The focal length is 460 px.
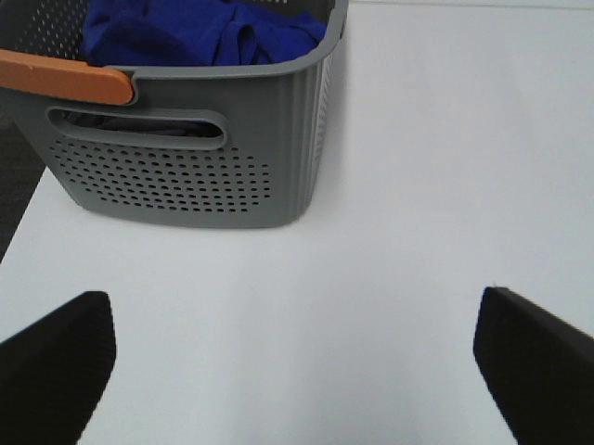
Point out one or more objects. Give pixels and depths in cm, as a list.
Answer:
- white desk [418, 185]: 45.8 cm
- grey basket [186, 176]: 35.3 cm

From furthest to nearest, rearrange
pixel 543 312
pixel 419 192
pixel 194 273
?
pixel 419 192 → pixel 194 273 → pixel 543 312

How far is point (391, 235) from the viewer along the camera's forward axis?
0.42 m

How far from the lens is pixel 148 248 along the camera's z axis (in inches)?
16.23

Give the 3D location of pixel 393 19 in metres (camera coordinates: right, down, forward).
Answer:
(0.135, -0.253, 0.636)

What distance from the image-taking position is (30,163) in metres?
1.38

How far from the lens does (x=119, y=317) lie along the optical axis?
374 millimetres

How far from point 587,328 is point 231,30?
389mm

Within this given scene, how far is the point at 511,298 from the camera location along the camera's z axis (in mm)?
110

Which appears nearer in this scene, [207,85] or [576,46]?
[207,85]

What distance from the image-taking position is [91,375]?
10.7 cm

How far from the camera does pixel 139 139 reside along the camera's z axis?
1.043 ft

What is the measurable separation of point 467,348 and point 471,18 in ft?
1.56

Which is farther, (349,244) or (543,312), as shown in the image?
(349,244)

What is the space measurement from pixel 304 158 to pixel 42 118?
186mm

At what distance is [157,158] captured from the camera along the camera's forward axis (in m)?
0.34

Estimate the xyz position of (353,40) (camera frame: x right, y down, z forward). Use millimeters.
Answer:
(76, -214, 607)

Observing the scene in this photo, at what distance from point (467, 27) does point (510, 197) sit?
0.955 ft
